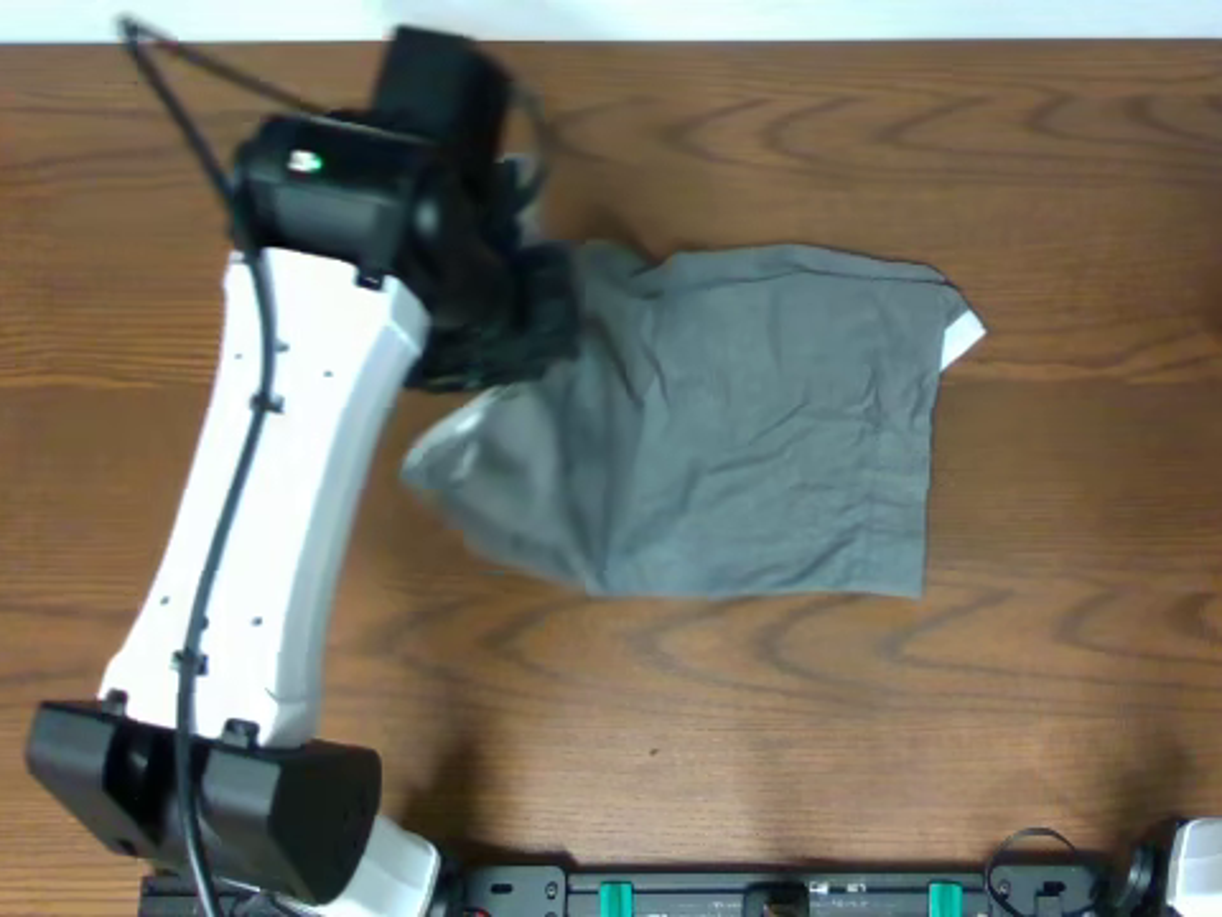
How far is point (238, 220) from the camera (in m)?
0.45
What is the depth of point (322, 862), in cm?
45.3
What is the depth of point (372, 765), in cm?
49.2
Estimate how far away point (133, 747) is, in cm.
45.1
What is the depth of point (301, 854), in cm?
42.9
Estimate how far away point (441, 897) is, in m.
0.70
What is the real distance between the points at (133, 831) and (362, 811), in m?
0.09
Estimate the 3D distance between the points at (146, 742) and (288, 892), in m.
0.08
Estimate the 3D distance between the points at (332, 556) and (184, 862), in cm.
13.5
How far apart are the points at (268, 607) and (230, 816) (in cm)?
7.2
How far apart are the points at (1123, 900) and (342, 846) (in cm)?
48.3
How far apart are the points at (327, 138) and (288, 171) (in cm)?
2.0
